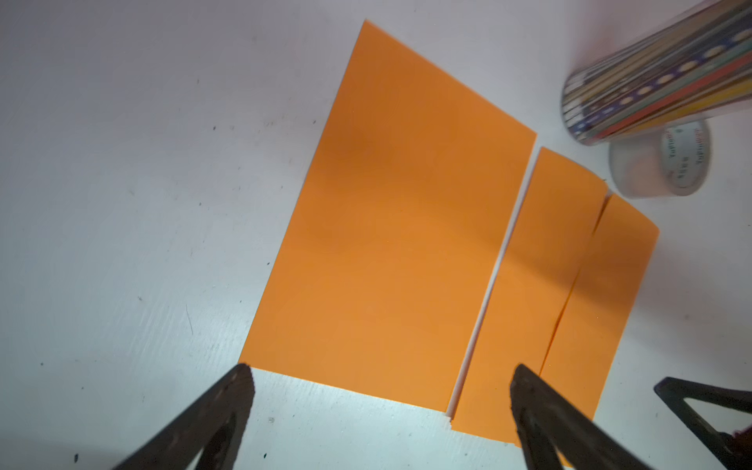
1. Sweeping sideways from the photo's centre, which direction gets you to the paper at (620, 250) before you hit the edge, right or left?
right
2. Moving the paper at (620, 250) away from the photo's centre by pulling: which side is the puller on, left or right?
right
